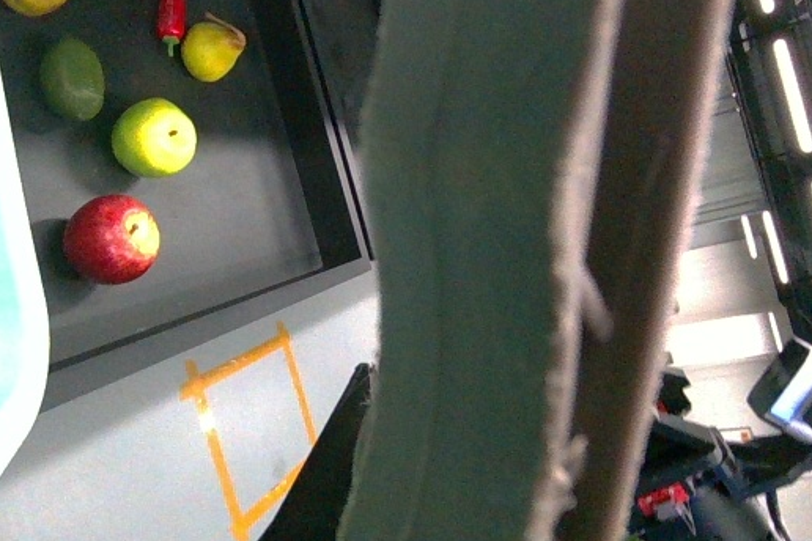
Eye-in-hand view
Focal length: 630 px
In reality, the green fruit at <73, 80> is 0.05 m wide.
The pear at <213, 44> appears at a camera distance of 0.76 m.
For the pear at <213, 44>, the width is 0.06 m.
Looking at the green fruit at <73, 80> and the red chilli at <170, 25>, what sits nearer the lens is the green fruit.
